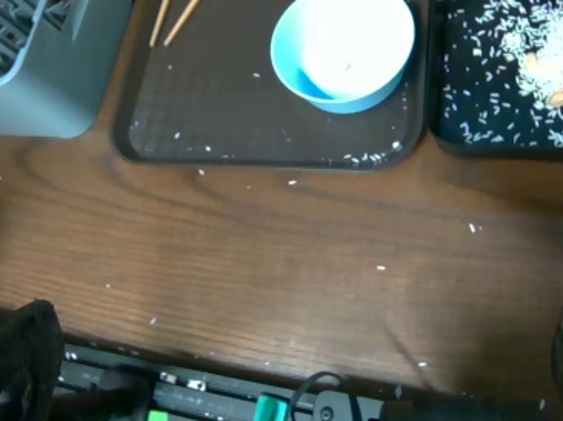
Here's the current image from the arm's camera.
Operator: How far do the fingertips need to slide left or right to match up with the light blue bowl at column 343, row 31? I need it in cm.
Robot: 3.7 right
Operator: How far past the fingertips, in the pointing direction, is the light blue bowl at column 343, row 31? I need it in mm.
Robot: 388
